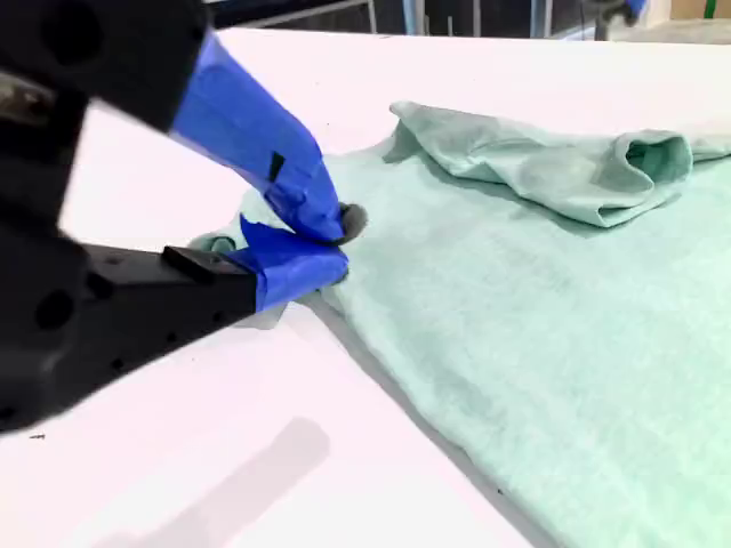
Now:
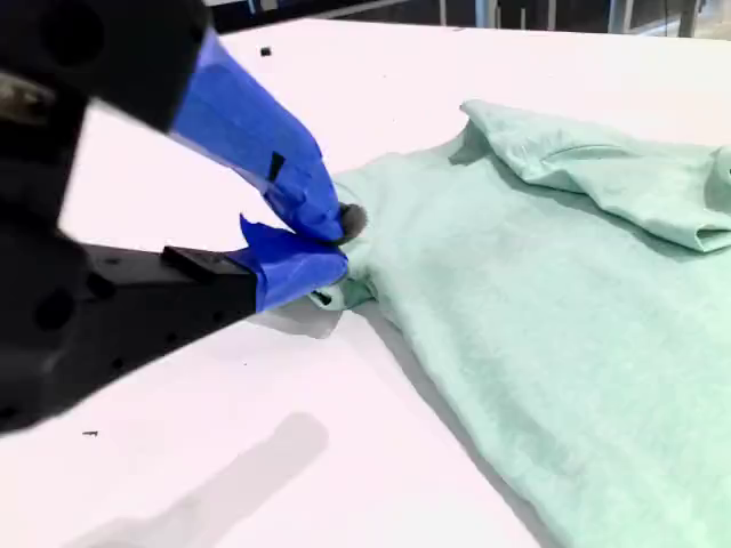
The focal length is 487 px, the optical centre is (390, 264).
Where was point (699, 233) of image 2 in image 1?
[601, 211]
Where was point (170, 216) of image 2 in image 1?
[105, 226]
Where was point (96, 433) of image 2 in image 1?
[43, 436]
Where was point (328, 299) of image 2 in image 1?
hidden
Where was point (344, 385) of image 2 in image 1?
[291, 368]
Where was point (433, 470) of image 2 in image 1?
[377, 432]
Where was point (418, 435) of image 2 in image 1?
[362, 404]
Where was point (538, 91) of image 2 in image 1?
[463, 94]
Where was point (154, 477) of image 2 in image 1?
[108, 468]
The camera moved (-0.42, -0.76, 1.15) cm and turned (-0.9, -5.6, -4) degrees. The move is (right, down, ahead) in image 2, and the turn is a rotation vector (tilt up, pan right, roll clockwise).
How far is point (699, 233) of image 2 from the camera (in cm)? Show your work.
Match in image 1: (601, 211)
Lens distortion: too large to triangulate
Estimated depth ≈ 17.8 cm
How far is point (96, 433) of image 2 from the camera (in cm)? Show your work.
Match in image 1: (43, 436)
Lens distortion: too large to triangulate
Estimated depth ≈ 14.1 cm
